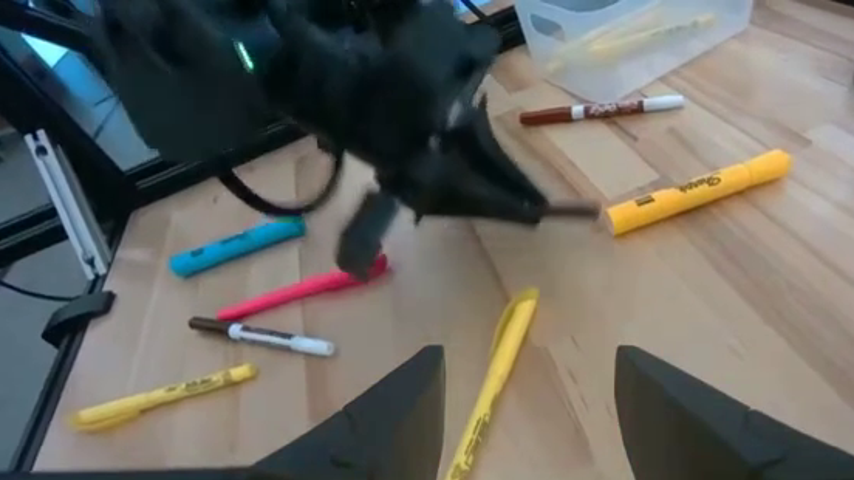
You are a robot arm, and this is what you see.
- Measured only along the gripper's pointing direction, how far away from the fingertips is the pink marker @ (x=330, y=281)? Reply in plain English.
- Estimated 24.2cm.
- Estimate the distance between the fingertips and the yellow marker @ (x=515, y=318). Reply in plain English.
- Something like 18.1cm.
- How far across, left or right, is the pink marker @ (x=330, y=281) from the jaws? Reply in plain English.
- Best guess: 12.3cm left.
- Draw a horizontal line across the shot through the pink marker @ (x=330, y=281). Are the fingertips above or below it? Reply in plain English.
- In the shot, the fingertips are below the pink marker @ (x=330, y=281).
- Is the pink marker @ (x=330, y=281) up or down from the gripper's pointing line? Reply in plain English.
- The gripper should go down.
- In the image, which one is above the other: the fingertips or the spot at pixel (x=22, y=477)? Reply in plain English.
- The fingertips appear above the spot at pixel (x=22, y=477) in the image.
